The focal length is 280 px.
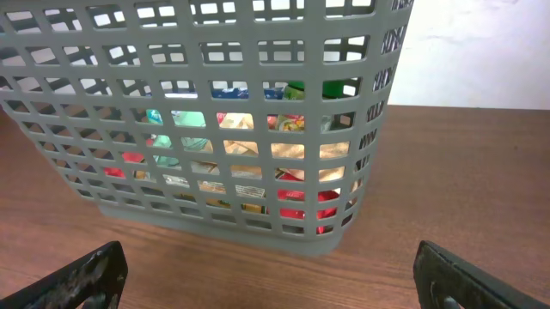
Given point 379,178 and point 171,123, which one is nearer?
point 171,123

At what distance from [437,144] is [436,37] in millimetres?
202

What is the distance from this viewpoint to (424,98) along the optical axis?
0.55 meters

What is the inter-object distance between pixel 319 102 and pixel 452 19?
465 millimetres

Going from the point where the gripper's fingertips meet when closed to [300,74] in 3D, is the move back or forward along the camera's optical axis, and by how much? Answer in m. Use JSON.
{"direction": "forward", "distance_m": 0.056}

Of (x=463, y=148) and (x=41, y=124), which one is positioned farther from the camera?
(x=463, y=148)

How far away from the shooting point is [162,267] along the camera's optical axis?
289mm

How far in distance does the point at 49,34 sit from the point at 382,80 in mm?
214

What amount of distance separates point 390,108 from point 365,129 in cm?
42.8

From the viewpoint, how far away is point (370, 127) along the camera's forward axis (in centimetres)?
18.1

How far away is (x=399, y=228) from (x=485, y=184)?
14.7 centimetres

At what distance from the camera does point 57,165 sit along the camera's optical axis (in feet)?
0.97

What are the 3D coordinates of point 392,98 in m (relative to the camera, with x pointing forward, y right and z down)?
(0.570, 0.246, -0.114)

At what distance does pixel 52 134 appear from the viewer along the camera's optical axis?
25.4 cm

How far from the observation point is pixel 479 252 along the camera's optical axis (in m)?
0.27

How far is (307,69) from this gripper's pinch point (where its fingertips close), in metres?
0.10

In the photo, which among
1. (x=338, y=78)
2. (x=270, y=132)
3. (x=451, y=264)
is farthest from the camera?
(x=270, y=132)

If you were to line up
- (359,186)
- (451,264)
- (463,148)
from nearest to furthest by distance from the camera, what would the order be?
(451,264)
(359,186)
(463,148)

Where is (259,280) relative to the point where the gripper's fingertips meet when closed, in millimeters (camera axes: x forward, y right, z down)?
(173, -13, 88)

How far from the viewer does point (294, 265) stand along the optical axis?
27.9cm

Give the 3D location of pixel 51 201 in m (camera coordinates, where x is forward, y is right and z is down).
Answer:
(0.395, -0.316, 0.068)

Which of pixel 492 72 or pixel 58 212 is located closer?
pixel 58 212

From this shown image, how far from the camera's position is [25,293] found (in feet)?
0.20

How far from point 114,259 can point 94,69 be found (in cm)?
15.5

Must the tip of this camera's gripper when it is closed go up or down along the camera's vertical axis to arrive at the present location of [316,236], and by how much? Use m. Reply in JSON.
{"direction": "down", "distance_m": 0.041}

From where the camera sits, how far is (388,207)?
33.4 centimetres

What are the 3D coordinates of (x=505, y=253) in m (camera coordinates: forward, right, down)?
(0.271, 0.229, 0.098)
